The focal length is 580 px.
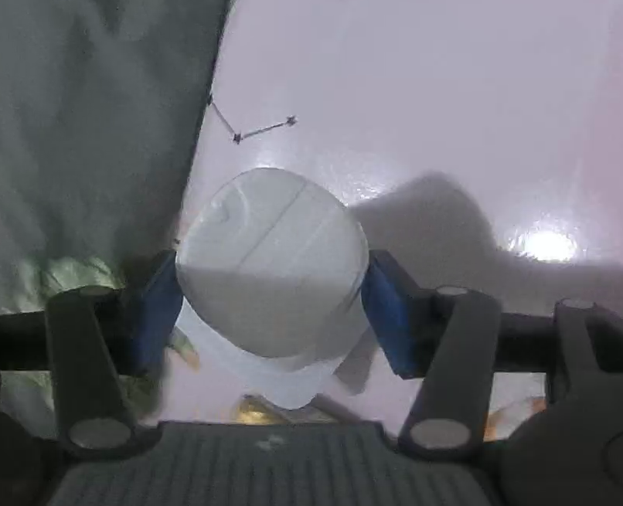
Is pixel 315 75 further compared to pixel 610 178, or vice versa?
pixel 315 75

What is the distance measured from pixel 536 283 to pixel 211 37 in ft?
0.547

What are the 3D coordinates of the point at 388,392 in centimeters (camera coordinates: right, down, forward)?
(2.7, 4.9, 19.5)

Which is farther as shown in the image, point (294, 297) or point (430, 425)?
point (294, 297)

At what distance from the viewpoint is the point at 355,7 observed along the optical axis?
19.9cm

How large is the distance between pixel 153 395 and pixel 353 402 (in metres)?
0.104

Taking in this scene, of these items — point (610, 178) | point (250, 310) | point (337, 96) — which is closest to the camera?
point (250, 310)

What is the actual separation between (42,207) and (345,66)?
0.154 meters

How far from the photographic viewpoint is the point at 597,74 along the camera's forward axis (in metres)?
0.151

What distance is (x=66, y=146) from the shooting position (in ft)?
0.796

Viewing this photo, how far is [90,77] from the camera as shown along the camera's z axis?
0.238 m

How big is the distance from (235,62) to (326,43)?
0.046 m

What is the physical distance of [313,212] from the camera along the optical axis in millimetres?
122

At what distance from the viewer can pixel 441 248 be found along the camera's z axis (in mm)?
184

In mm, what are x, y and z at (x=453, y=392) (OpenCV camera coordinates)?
(18, 19, 73)

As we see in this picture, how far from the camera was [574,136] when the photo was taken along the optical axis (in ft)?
0.516

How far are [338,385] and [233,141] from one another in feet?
0.347

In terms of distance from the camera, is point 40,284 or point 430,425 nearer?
point 430,425

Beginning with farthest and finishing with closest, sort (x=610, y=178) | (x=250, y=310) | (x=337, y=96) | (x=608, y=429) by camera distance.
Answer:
(x=337, y=96) > (x=610, y=178) > (x=250, y=310) > (x=608, y=429)

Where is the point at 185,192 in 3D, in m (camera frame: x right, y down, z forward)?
(-0.055, -0.026, 0.248)

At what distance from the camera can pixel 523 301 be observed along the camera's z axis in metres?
0.168

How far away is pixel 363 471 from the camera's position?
0.060 metres

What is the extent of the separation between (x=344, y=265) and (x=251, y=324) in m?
0.023
